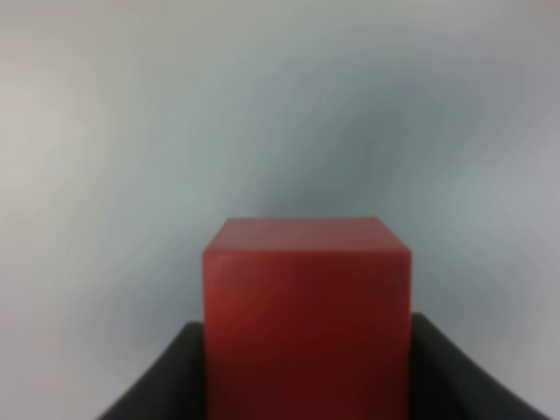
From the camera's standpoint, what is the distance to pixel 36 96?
0.172 m

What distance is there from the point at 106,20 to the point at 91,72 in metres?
0.017

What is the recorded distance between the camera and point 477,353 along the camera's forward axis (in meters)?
0.219

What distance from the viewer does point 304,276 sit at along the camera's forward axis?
0.100 meters

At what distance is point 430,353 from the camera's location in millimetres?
97

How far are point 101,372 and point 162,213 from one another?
0.199ft

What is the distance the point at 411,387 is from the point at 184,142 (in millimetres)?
115

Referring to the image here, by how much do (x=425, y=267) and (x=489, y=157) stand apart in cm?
4.9

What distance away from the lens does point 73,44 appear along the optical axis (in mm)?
172

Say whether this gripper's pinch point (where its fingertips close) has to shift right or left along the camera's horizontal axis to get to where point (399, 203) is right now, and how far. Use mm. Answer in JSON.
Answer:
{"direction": "right", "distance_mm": 42}

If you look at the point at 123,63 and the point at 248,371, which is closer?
the point at 248,371

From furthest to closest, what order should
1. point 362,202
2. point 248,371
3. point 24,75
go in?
point 362,202 > point 24,75 > point 248,371

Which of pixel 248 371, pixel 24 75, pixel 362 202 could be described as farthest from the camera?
pixel 362 202

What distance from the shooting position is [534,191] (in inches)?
8.38

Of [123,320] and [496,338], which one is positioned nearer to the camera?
[123,320]

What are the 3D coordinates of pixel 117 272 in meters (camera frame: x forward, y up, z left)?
(0.185, -0.021, 0.056)

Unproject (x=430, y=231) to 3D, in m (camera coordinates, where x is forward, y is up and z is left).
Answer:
(0.207, -0.007, -0.059)

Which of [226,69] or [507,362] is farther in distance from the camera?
[507,362]

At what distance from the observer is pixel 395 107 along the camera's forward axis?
0.196 meters

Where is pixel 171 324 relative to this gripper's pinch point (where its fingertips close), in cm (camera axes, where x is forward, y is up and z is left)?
(7.2, -1.0, 4.3)

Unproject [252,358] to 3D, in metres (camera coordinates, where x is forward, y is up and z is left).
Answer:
(0.103, -0.028, 0.005)

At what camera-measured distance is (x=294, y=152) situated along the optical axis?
7.53 inches

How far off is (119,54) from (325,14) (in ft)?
0.236

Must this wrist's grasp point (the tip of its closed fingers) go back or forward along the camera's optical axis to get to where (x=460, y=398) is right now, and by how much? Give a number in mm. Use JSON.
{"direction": "back", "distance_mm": 37}

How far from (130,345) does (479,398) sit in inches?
5.41

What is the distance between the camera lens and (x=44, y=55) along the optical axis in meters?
0.171

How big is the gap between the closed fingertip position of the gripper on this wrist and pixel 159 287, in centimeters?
8.4
